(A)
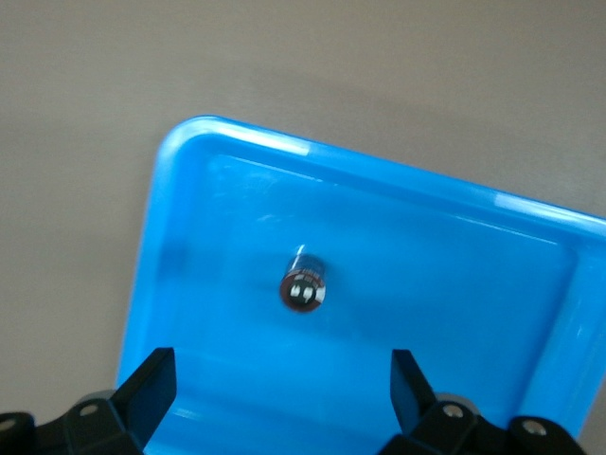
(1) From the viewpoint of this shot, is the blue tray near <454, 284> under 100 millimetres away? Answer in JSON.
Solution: {"value": false}
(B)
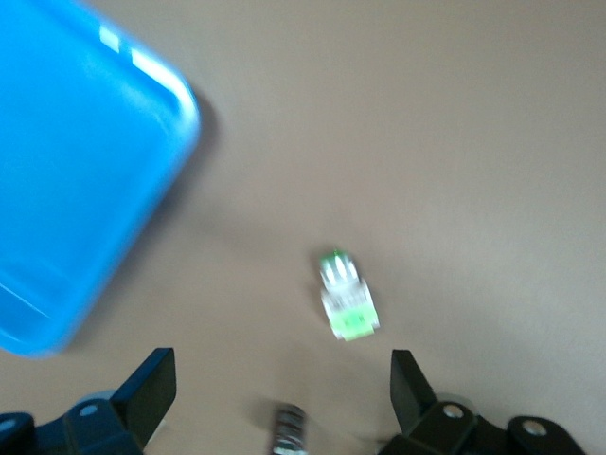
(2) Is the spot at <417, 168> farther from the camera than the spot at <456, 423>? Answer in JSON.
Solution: {"value": true}
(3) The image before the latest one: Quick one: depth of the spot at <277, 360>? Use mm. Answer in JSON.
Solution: {"value_mm": 297}
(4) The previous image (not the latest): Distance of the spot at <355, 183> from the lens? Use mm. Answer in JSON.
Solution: {"value_mm": 266}
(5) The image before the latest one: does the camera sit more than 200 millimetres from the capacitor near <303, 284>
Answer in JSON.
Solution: {"value": true}
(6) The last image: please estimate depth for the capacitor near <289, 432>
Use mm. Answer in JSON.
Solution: {"value_mm": 288}
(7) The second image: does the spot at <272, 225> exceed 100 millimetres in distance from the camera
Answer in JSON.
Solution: {"value": true}
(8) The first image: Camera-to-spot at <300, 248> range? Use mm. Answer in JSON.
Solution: {"value_mm": 282}
